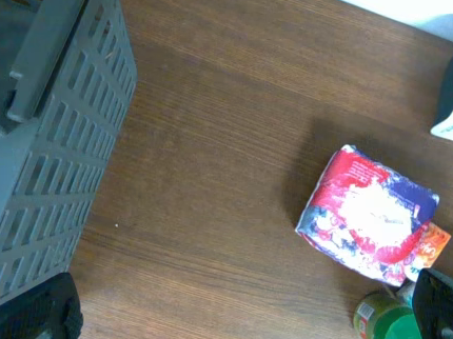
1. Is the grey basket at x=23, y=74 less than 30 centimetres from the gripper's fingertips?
yes
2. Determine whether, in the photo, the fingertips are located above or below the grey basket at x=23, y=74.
below
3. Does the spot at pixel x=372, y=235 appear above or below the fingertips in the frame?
above
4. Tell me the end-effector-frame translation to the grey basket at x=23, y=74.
left by 11.7 centimetres, then up by 4.0 centimetres, then forward by 11.0 centimetres
